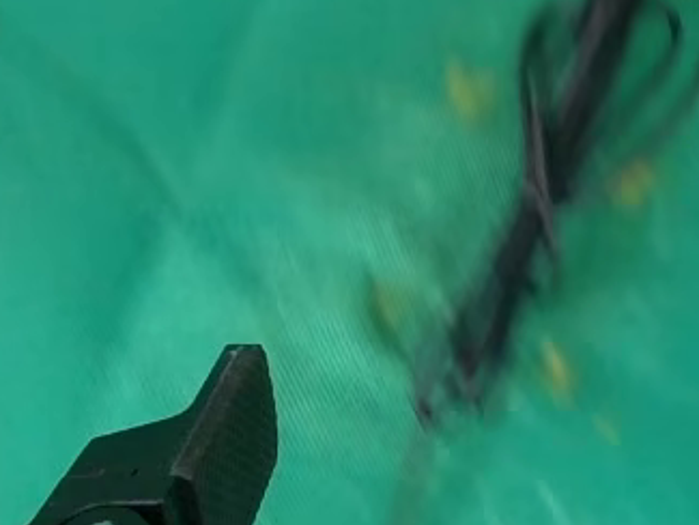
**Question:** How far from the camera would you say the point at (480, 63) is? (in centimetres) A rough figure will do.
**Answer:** Estimated at 26 cm.

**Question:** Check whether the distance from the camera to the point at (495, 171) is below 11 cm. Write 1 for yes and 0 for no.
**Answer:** 0

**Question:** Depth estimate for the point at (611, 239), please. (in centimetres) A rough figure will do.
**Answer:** It's about 27 cm away.

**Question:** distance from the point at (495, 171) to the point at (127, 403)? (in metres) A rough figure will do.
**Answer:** Roughly 0.12 m in a straight line.

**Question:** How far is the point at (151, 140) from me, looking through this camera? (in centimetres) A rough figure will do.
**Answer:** Around 25 cm.

